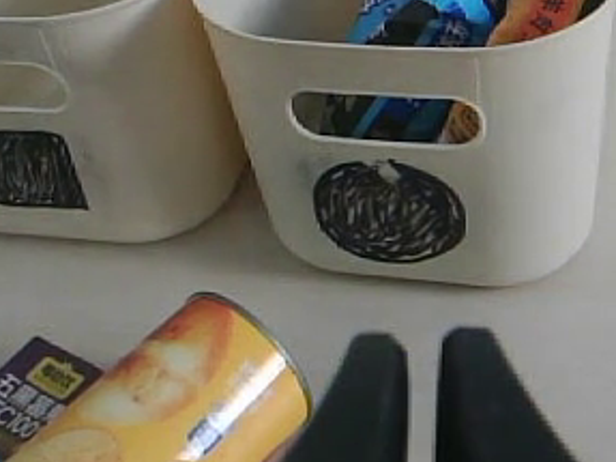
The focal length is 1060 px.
### Is it the case that the spot at <301, 252> lies farther from the camera than the spot at <468, 402>?
Yes.

### 1.1m: is the spot at <153, 41> farther than that from the camera?
No.

### distance from camera to the spot at <189, 97>? Use metres. Roughly is fine. Just the number.
0.49

